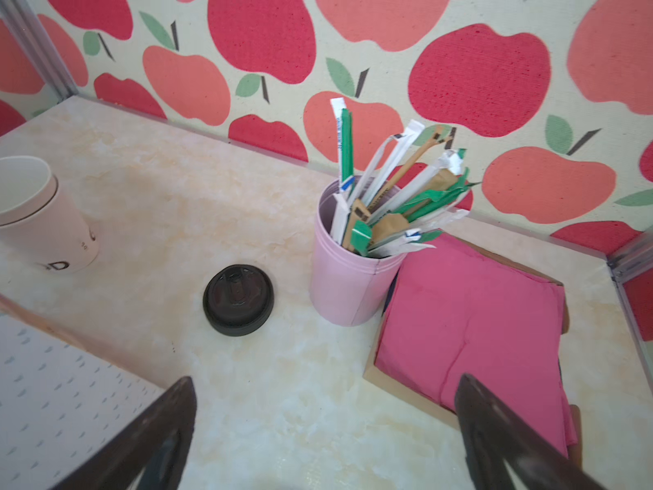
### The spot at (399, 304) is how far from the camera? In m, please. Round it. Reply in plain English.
The spot at (399, 304) appears at a camera distance of 0.35 m.

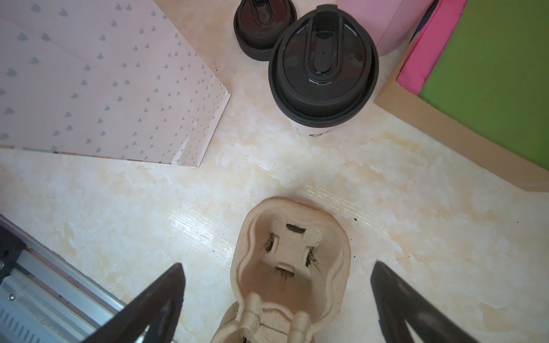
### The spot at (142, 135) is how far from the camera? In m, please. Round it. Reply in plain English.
The spot at (142, 135) appears at a camera distance of 0.16 m.

